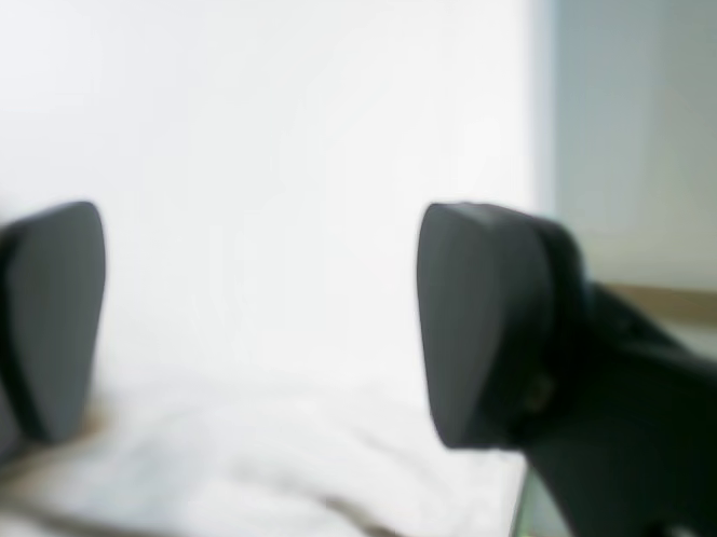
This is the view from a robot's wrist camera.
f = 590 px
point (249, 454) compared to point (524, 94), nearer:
Point (249, 454).
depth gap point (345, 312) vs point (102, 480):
12 centimetres.
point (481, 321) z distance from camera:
9 centimetres.
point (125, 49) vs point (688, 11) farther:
Point (688, 11).
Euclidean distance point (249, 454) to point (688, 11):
61 centimetres.
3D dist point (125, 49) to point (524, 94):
48 centimetres.
